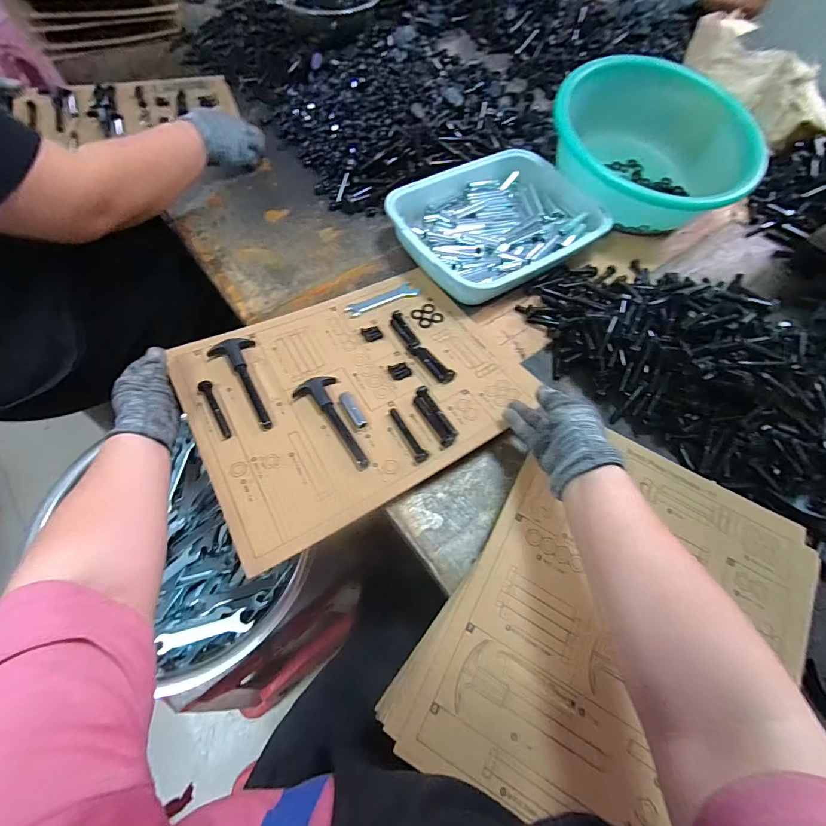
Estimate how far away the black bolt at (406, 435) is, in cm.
44.8
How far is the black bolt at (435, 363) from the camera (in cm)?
49.9
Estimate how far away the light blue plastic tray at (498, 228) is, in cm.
63.9
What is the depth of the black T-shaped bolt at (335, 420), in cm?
45.2
